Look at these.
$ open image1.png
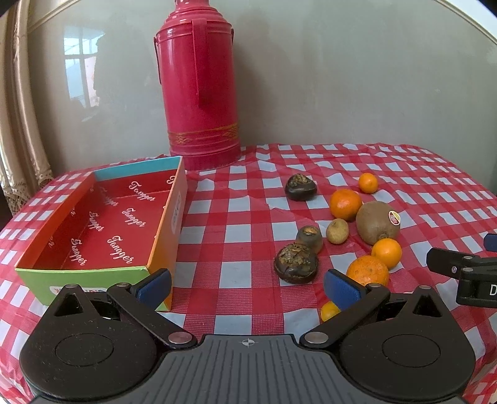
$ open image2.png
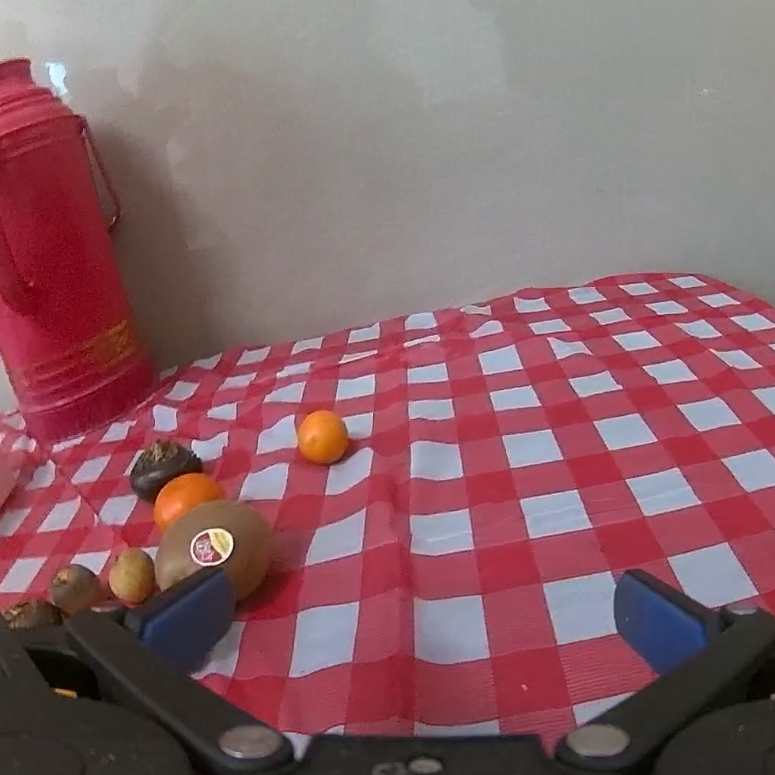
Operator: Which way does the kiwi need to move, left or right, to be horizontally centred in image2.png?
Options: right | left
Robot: right
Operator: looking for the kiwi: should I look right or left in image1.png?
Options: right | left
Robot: right
